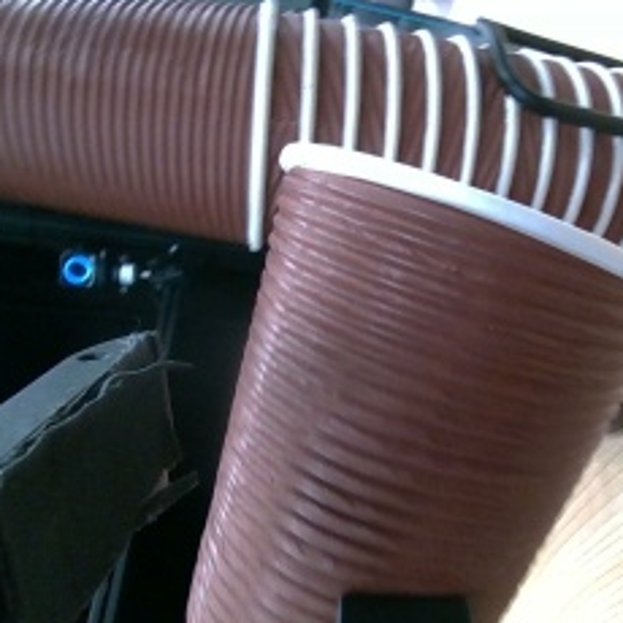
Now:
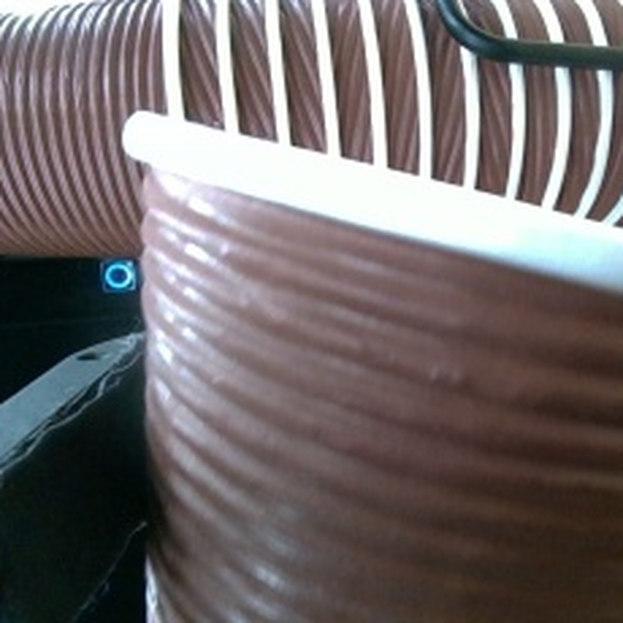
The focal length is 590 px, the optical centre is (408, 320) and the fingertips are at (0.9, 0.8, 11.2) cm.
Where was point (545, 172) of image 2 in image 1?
[561, 213]
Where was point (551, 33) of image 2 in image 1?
[580, 99]
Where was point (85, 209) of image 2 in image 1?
[159, 174]
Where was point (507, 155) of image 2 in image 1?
[532, 194]
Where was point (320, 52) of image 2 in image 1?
[391, 80]
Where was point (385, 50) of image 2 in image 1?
[445, 88]
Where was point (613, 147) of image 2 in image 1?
[619, 203]
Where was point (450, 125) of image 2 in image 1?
[489, 160]
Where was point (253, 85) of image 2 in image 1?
[330, 97]
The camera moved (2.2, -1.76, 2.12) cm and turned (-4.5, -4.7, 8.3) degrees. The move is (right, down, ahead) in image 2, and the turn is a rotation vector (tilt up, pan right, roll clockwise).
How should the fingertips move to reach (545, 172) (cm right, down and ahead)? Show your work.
Match in image 1: (561, 213)
Lens distortion: small
Corrected for the turn = (561, 213) rotated by (4.5, 4.7, -8.3) degrees = (596, 136)
Parallax in x = 596 - 545 = 51 px
Pixels from centre = 596 - 408 = 188 px
Depth = (focal length * move right - pixels from centre * move ahead) / parallax = (590 * 2.2 - 188 * 2.12) / 51 = (1298 - 398.56) / 51 = 899.44 / 51 = 17.6 cm
Right of the camera = (x - centre x) * depth / focal length = (545 - 408) * 17.6 / 590 = 4.1 cm
Down from the camera = (y - centre y) * depth / focal length = (172 - 320) * 17.6 / 590 = -4.4 cm
Offset = (right, down, depth) - fingertips = (4.1, -4.4, 17.6) - (0.9, 0.8, 11.2) = (3.2, -5.2, 6.4) cm
If I closed now, would that point be between the fingertips? no
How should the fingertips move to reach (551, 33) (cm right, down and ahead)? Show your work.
Match in image 1: (580, 99)
Lens distortion: small
Corrected for the turn = (580, 99) rotated by (4.5, 4.7, -8.3) degrees = (601, 10)
Parallax in x = 601 - 551 = 50 px
Pixels from centre = 601 - 408 = 193 px
Depth = (focal length * move right - pixels from centre * move ahead) / parallax = (590 * 2.2 - 193 * 2.12) / 50 = (1298 - 409.16) / 50 = 888.84 / 50 = 17.8 cm
Right of the camera = (x - centre x) * depth / focal length = (551 - 408) * 17.8 / 590 = 4.3 cm
Down from the camera = (y - centre y) * depth / focal length = (33 - 320) * 17.8 / 590 = -8.7 cm
Offset = (right, down, depth) - fingertips = (4.3, -8.7, 17.8) - (0.9, 0.8, 11.2) = (3.4, -9.5, 6.6) cm
If I closed now, would that point be between the fingertips? no
